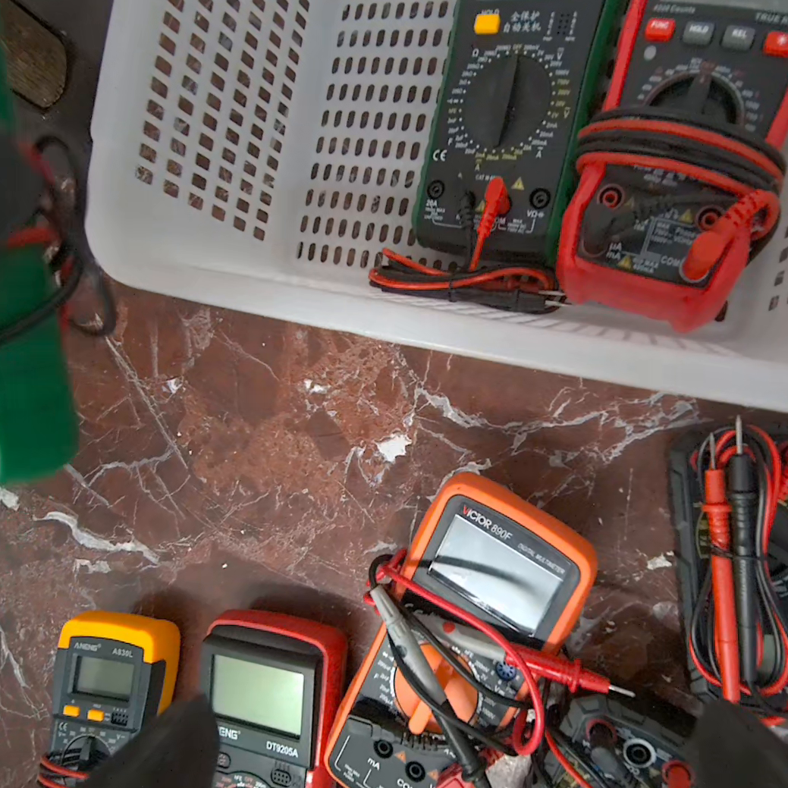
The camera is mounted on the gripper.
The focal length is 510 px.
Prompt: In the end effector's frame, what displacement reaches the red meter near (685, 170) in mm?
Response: right 88 mm; up 84 mm; forward 155 mm

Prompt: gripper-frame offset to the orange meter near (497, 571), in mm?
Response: right 20 mm; down 73 mm; forward 122 mm

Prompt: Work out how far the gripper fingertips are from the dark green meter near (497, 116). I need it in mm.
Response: around 255 mm

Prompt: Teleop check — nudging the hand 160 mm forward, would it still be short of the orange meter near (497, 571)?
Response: no

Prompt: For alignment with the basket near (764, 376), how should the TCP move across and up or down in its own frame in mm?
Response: right 96 mm; up 31 mm

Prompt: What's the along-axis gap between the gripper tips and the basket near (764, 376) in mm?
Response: around 86 mm

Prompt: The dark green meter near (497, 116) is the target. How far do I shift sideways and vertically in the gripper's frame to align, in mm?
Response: right 21 mm; up 105 mm

